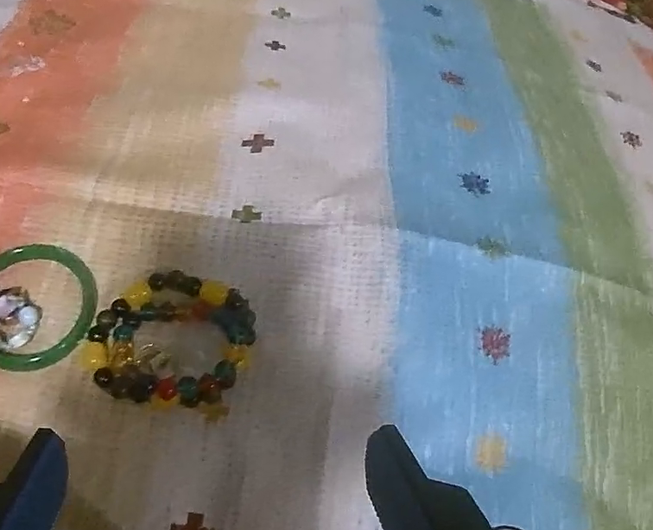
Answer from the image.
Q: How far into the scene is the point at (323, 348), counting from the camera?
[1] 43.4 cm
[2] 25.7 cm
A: 2
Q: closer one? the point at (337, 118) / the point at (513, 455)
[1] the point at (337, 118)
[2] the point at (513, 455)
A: 2
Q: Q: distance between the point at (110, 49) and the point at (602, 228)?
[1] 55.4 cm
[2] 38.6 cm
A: 2
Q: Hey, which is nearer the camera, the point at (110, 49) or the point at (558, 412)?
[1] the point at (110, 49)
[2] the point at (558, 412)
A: 2
